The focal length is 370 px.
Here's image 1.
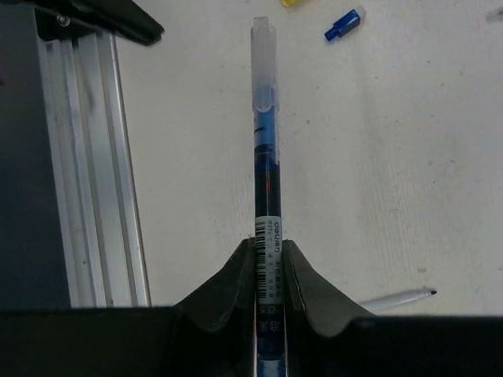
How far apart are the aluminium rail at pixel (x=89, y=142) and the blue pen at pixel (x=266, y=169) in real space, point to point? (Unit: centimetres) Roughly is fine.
32
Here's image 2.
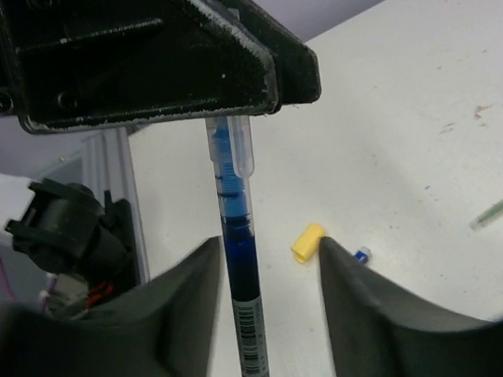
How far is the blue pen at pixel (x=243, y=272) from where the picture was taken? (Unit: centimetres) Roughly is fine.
10
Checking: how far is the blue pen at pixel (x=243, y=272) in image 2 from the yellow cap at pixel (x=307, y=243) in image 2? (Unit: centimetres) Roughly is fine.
31
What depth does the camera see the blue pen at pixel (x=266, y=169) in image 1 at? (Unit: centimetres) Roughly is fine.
13
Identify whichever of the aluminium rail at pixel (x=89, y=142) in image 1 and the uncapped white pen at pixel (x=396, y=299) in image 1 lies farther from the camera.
aluminium rail
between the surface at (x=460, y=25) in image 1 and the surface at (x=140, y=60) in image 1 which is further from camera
surface at (x=140, y=60) in image 1
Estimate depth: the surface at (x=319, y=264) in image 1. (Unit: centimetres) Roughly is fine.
34
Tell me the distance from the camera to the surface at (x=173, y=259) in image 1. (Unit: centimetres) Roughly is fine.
38
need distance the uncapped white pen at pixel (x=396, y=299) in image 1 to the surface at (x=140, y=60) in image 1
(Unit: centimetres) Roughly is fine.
35
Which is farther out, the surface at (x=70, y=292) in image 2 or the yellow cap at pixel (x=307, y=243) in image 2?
surface at (x=70, y=292) in image 2
